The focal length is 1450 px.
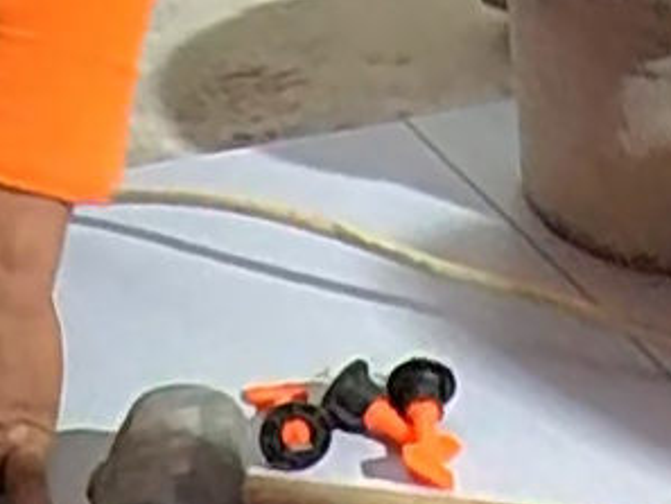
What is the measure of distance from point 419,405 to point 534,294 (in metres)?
0.113

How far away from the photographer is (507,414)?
0.707 meters

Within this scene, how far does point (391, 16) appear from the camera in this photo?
124.0 cm

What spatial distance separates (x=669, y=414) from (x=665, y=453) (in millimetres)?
42

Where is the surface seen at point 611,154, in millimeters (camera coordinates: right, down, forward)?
(151, -53, 793)

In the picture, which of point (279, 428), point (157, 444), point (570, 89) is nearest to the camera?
point (157, 444)

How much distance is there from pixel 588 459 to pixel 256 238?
231 mm

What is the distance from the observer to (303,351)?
820mm

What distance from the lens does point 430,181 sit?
3.121 ft

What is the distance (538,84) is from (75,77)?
10.91 inches

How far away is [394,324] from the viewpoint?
811 millimetres

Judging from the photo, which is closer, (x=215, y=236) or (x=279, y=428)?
(x=279, y=428)

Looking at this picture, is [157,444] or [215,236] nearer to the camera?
[157,444]

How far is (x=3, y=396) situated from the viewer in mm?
645

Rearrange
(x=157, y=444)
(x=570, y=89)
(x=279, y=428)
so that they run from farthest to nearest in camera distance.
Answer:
(x=570, y=89)
(x=279, y=428)
(x=157, y=444)

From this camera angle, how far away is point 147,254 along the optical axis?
2.734 ft

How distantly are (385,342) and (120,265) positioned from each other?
0.156m

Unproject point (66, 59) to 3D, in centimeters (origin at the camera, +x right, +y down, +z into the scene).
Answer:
(-11.8, -8.4, 65.2)

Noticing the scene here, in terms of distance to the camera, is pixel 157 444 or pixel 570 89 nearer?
pixel 157 444

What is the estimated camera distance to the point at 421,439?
2.242 ft

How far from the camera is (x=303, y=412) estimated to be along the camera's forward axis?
0.672 meters

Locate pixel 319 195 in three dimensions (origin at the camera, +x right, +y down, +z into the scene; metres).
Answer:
(-0.010, -0.036, 0.945)

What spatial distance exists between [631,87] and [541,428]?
0.188 meters
